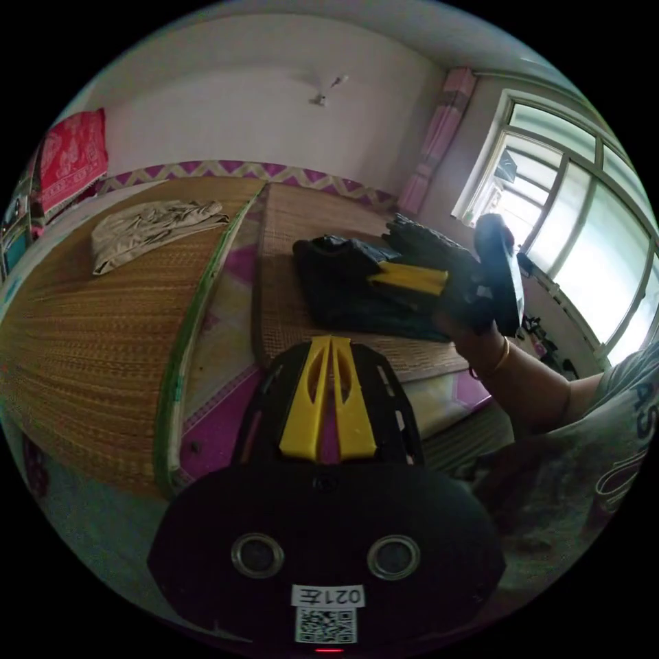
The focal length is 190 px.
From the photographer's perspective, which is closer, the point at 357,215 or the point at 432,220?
the point at 357,215

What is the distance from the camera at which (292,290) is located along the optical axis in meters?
0.379

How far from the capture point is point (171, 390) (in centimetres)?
17.9

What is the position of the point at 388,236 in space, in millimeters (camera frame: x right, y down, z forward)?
(259, -468, 830)

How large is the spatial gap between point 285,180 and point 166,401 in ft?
6.620

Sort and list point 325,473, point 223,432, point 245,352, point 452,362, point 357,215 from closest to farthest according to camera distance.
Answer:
point 325,473 → point 223,432 → point 245,352 → point 452,362 → point 357,215

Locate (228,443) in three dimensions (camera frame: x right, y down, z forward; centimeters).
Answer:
(-12.0, 12.2, 18.3)

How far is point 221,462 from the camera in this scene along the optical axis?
167 millimetres

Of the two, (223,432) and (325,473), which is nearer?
(325,473)

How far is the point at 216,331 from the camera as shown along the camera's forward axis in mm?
277

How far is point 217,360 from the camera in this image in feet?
0.810

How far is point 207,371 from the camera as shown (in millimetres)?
231

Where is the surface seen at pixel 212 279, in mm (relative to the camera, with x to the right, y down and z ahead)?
(-237, -110, 328)

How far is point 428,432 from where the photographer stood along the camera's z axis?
261 millimetres

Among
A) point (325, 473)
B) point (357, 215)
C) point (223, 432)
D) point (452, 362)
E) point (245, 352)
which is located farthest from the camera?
point (357, 215)

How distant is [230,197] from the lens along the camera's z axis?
73.3 cm

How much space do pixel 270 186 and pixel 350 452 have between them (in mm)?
1708

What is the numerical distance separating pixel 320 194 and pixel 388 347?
61.48 inches

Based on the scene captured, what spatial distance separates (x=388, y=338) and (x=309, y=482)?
33.2 cm

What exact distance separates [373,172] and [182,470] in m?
2.401

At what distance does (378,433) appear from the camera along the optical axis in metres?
0.067

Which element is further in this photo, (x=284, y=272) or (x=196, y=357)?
(x=284, y=272)

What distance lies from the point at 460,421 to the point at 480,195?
2.046 m
